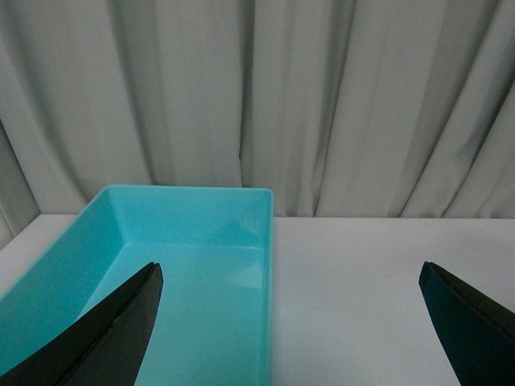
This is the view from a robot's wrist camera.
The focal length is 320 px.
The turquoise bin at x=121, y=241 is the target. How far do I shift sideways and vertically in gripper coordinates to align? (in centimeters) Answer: The in-plane displacement from the gripper axis to the turquoise bin at x=121, y=241 amounts to 21.4 cm left and 23.0 cm down.
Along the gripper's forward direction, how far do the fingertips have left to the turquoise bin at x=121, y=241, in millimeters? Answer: In the gripper's forward direction, the gap from the tips to the turquoise bin at x=121, y=241 measures 309 mm.
